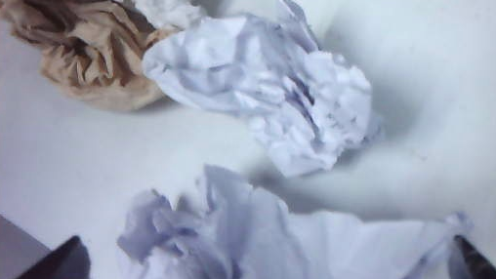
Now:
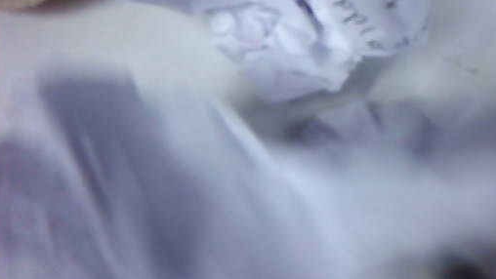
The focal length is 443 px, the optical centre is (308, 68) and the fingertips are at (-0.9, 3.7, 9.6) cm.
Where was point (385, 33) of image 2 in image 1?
[353, 135]
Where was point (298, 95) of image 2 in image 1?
[305, 171]
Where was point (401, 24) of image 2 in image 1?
[361, 131]
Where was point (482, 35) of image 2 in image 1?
[429, 133]
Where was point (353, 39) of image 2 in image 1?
[338, 137]
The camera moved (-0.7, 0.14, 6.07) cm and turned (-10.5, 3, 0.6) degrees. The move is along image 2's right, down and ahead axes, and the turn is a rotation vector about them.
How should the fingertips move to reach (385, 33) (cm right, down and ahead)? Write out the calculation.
Same point in image 1: (353, 135)
Lens distortion: small
Corrected for the turn = (353, 135) rotated by (10.5, -3, -0.6) degrees = (330, 53)
Disparity in x = 330 − 385 = -55 px
Pixels from centre = 330 − 308 = 22 px
Depth = (focal length × move right − pixels from centre × move ahead) ÷ disparity = (443 × (-0.7) − 22 × 6.07) ÷ (-55) = (-310.1 − 133.54) ÷ (-55) = -443.64 ÷ (-55) = 8.1 cm
Right of the camera = (x − centre x) × depth ÷ focal length = (385 − 308) × 8.1 ÷ 443 = 1.4 cm
Down from the camera = (y − centre y) × depth ÷ focal length = (33 − 68) × 8.1 ÷ 443 = -0.6 cm
Offset = (right, down, depth) − fingertips = (1.4, -0.6, 8.1) − (-0.9, 3.7, 9.6) = (2.3, -4.3, -1.5) cm
Between the fingers? no
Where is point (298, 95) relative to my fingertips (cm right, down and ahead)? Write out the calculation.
Same point in image 1: (305, 171)
Lens distortion: small
Corrected for the turn = (305, 171) rotated by (10.5, -3, -0.6) degrees = (283, 88)
Disparity in x = 283 − 298 = -15 px
Pixels from centre = 283 − 308 = -25 px
Depth = (focal length × move right − pixels from centre × move ahead) ÷ disparity = (443 × (-0.7) − (-25) × 6.07) ÷ (-15) = (-310.1 − (-151.75)) ÷ (-15) = -158.35 ÷ (-15) = 10.6 cm
Right of the camera = (x − centre x) × depth ÷ focal length = (298 − 308) × 10.6 ÷ 443 = -0.2 cm
Down from the camera = (y − centre y) × depth ÷ focal length = (95 − 68) × 10.6 ÷ 443 = 0.6 cm
Offset = (right, down, depth) − fingertips = (-0.2, 0.6, 10.6) − (-0.9, 3.7, 9.6) = (0.7, -3.1, 1.0) cm
Between the fingers? no
